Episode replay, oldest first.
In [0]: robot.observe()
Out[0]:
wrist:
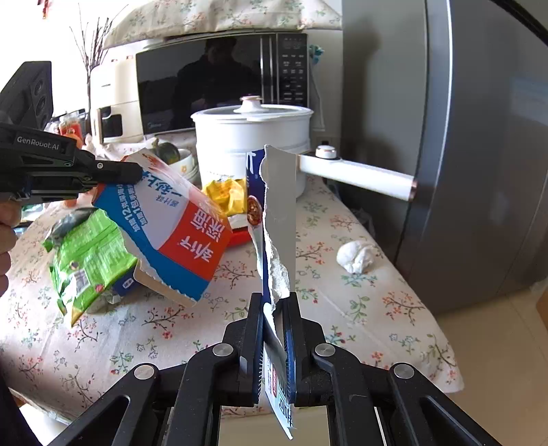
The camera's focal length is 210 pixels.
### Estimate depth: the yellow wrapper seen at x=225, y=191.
36.1 centimeters.

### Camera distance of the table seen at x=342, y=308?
25.8 centimeters.

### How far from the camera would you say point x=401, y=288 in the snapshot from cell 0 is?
27.4 centimeters.

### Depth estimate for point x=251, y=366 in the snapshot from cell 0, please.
6.8 centimeters.

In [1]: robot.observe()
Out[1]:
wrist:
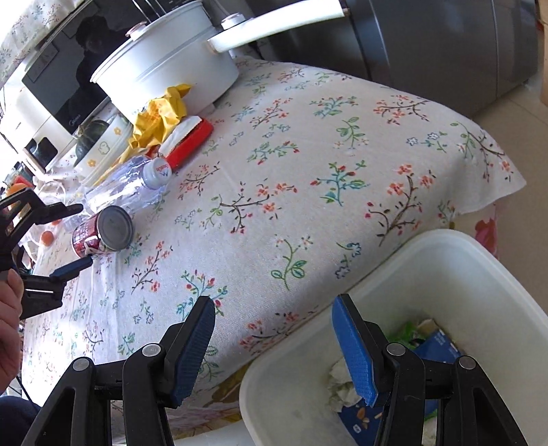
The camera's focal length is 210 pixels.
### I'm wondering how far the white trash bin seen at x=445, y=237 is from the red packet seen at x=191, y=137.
28.3 centimeters.

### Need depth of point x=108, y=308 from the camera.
19.0 centimeters.

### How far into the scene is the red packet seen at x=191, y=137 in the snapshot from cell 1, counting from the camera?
26.0 centimeters.

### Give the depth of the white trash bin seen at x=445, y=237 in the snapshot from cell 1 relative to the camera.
15.6 centimeters.

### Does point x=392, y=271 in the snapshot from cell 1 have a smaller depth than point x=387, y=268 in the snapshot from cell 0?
Yep.

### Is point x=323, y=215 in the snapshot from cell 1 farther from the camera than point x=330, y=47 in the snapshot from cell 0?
Nope.

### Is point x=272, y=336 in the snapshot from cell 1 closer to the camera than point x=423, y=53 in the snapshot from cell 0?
Yep.

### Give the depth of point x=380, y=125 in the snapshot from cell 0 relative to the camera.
56.2 centimeters.

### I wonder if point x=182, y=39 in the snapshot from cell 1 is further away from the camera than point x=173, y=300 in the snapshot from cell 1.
Yep.

